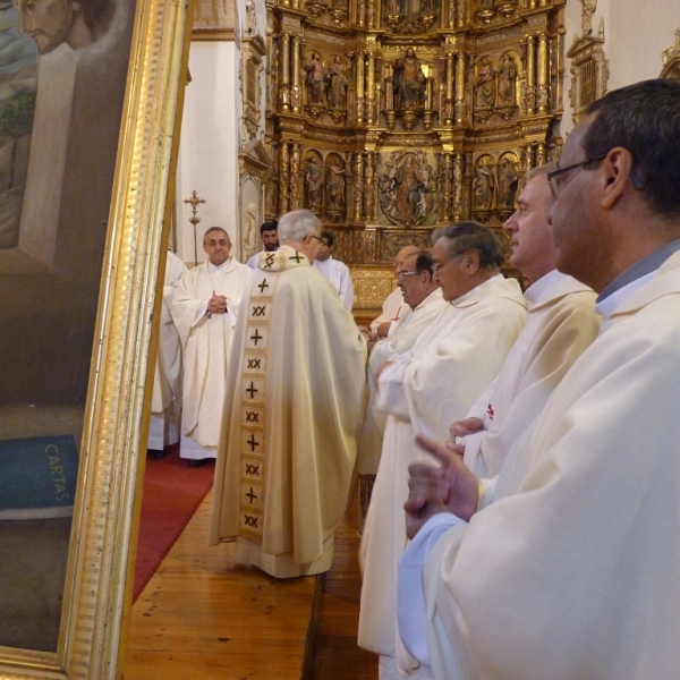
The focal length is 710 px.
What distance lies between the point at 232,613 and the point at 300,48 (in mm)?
12757

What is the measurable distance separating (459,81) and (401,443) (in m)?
13.1

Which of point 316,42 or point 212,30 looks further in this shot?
point 316,42

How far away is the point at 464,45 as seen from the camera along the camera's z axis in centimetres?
1473

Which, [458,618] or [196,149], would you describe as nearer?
[458,618]

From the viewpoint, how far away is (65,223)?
176 centimetres

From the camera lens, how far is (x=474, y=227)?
116 inches

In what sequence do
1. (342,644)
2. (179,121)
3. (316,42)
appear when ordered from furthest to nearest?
(316,42)
(342,644)
(179,121)

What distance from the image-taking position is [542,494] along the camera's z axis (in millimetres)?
1011

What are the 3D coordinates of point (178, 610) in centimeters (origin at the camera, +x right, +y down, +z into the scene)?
(-74, 124, 324)

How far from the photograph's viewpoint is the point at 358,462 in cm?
438

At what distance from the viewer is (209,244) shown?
657cm

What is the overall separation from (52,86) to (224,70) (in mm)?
9045

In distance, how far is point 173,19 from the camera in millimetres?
1696

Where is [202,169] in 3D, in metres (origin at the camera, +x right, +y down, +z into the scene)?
(-1.98, -2.46, 10.17)

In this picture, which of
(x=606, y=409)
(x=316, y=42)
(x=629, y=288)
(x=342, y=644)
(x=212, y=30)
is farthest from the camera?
(x=316, y=42)

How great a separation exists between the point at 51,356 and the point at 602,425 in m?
1.30

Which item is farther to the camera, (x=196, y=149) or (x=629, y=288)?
(x=196, y=149)

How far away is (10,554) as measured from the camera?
168 cm

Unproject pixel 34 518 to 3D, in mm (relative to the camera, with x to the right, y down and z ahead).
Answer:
(-725, 424, 1676)

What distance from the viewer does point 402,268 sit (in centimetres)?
446

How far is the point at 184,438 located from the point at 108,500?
4.82 meters

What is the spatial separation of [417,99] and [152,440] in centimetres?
1088
